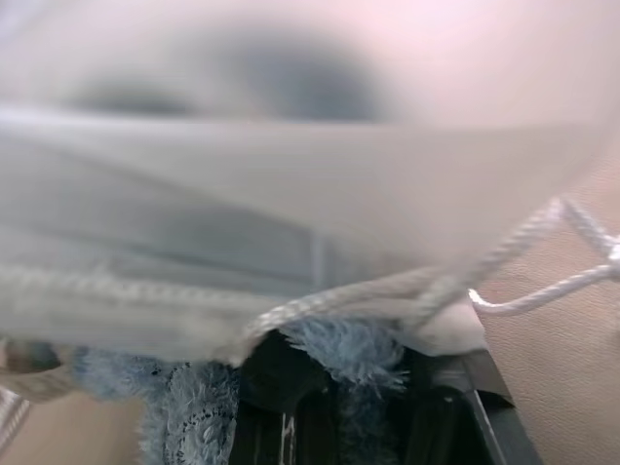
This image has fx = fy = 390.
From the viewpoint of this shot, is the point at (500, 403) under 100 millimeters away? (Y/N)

Y

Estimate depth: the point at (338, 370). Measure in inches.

About 2.5 inches.

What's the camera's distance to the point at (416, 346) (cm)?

Estimated at 6.3 centimeters.

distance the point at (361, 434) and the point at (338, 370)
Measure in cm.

Approximately 1.2 centimeters.

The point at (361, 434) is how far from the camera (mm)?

About 65 millimeters.

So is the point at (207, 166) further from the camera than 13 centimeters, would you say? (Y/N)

N

